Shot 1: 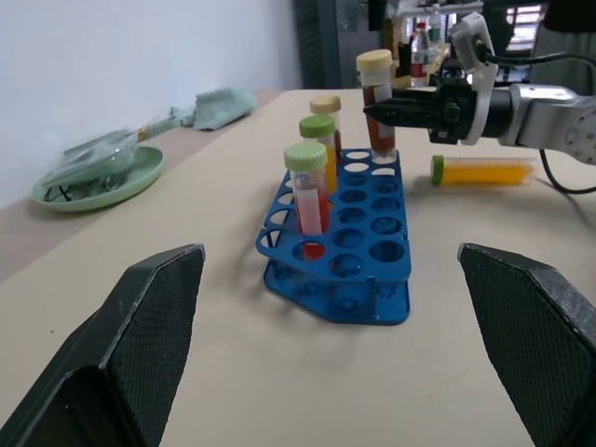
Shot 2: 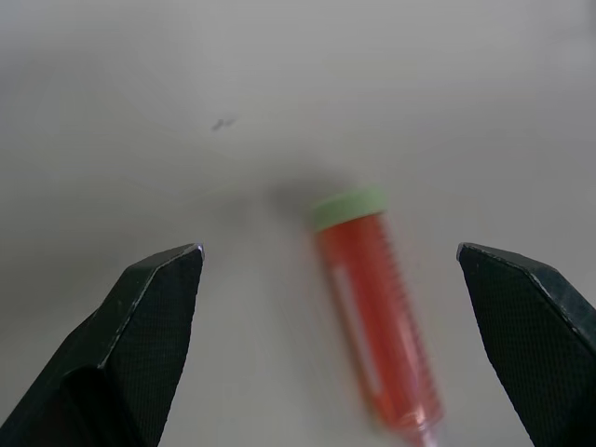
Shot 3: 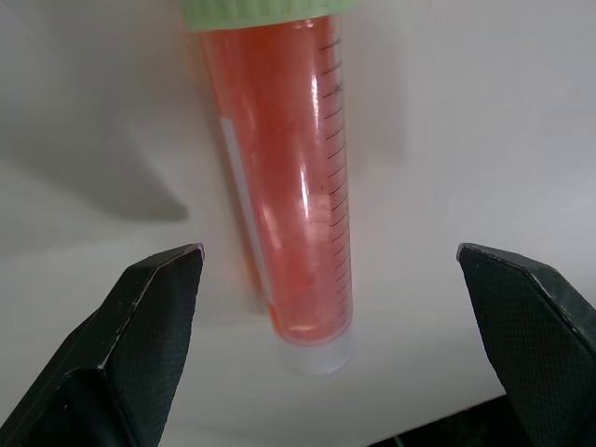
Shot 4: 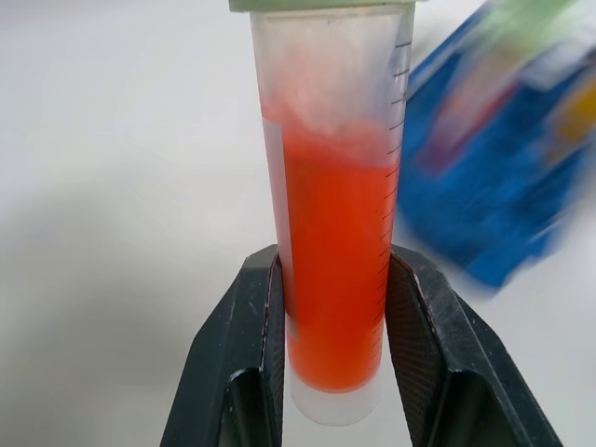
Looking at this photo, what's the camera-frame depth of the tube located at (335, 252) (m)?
0.072
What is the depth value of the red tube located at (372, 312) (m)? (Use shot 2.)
0.154
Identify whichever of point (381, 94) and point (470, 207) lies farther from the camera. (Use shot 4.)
point (470, 207)
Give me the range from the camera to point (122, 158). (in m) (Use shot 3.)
0.096
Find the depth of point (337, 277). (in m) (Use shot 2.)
0.162
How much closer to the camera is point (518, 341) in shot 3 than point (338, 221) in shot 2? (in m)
0.083
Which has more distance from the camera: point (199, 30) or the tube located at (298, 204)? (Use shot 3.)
tube located at (298, 204)
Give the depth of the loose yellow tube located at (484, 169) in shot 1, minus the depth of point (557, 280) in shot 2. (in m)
0.357
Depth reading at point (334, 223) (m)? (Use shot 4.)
0.069
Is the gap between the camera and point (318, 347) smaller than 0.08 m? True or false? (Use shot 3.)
False.
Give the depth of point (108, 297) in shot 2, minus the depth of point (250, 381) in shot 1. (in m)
-0.186
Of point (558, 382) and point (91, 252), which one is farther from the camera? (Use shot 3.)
point (91, 252)
